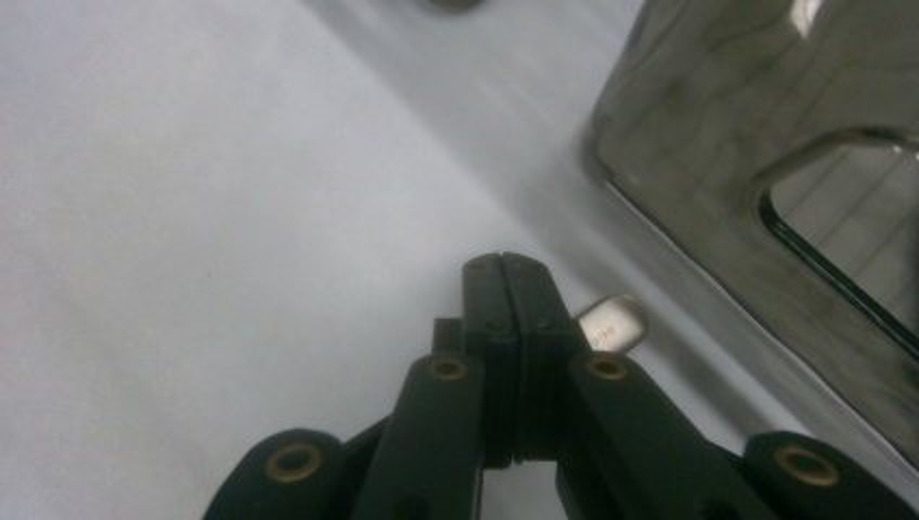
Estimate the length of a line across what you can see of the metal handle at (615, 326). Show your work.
Real size: about 1.3 cm
Edges: (602, 299), (627, 349)
Size in the image = sqrt((627 - 602)^2 + (349 - 299)^2) = 56 px
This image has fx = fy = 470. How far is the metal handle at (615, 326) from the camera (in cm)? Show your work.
Depth = focal length * real size / size in the image = 470 * 1.3 / 56 = 10.9 cm
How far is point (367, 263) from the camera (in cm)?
11.5
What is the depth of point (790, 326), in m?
0.100
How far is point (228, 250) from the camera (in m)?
0.116
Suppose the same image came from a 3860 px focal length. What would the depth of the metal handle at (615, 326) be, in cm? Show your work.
Depth = focal length * real size / size in the image = 3860 * 1.3 / 56 = 89.6 cm
